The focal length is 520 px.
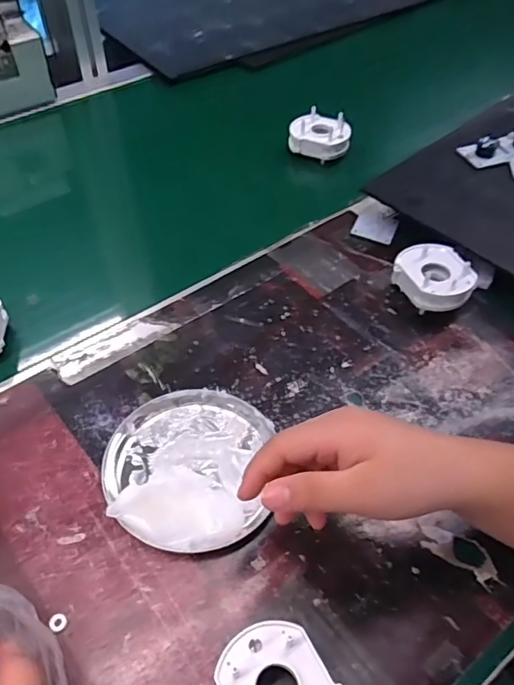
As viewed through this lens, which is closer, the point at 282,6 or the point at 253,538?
the point at 253,538

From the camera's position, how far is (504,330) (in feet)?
1.600

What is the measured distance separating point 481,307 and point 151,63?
23.35 inches

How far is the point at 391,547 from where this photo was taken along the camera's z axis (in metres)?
0.343

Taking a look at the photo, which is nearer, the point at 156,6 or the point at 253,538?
the point at 253,538

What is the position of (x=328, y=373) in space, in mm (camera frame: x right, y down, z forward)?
(61, 28, 444)

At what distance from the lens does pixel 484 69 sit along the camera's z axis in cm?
78.8

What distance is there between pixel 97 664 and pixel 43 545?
8.8 centimetres

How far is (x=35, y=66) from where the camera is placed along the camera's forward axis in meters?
0.705

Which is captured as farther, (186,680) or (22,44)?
(22,44)

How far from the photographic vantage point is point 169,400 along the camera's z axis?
41.2 centimetres

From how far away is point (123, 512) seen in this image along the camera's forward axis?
337 mm

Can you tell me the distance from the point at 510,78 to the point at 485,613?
2.380 ft

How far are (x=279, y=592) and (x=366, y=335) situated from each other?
243mm

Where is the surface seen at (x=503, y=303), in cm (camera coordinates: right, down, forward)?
(23.4, -3.3, 50.7)

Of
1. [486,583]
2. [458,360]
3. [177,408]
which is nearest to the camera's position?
[486,583]

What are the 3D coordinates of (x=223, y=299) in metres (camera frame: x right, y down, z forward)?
(-0.032, -0.037, 0.500)

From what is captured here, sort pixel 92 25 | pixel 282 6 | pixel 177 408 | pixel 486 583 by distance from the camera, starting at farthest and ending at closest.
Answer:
1. pixel 282 6
2. pixel 92 25
3. pixel 177 408
4. pixel 486 583

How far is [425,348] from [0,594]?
0.375 m

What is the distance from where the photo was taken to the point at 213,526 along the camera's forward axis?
33.6cm

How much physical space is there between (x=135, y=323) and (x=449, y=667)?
36.3 cm

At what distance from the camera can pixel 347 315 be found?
490 mm

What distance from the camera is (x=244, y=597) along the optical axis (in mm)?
320
